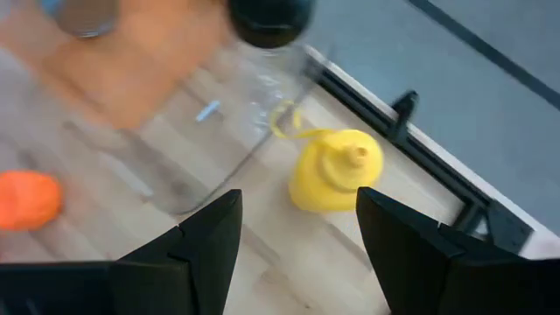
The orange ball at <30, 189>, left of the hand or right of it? left
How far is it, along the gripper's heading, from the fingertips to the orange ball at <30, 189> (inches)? 7.5
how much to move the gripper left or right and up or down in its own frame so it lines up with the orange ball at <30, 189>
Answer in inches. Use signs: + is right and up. -11.5, -3.7
